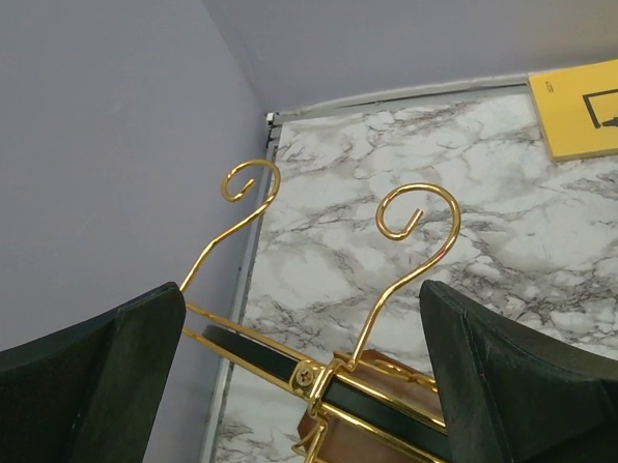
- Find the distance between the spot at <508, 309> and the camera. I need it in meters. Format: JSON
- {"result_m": 0.439}
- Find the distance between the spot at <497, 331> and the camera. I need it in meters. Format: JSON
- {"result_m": 0.092}
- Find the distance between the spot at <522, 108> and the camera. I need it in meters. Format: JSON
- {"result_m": 0.563}
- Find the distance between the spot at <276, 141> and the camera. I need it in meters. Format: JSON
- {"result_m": 0.700}
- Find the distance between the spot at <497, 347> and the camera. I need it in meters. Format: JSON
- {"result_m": 0.085}
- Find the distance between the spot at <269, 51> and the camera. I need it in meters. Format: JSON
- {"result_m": 0.629}
